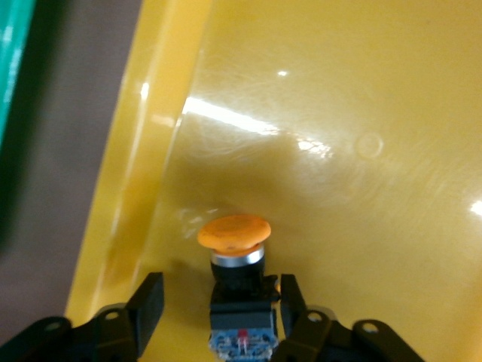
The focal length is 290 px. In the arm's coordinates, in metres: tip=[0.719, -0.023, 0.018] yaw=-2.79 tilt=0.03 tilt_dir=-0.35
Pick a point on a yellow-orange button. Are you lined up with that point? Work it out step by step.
Yellow-orange button: pixel (235, 260)
Where the gripper would land: (223, 288)
Offset right in the picture ≈ 0.008 m
Offset up in the picture ≈ 0.021 m
Picture right, in the arm's axes = (cos(yaw), sin(yaw)) = (cos(-2.79), sin(-2.79)) = (-0.939, -0.344)
Picture up, in the arm's axes = (-sin(yaw), cos(yaw)) = (0.344, -0.939)
Move = offset right * picture right + offset up * picture up = 0.008 * (-0.939, -0.344) + 0.021 * (0.344, -0.939) = (0.000, -0.022) m
New position = tip + move = (0.719, -0.023) + (0.000, -0.022) = (0.719, -0.045) m
Length of the move = sqrt(0.000^2 + (-0.022)^2) = 0.022 m
Lined up (within 0.02 m)? 0.022 >= 0.02, so no
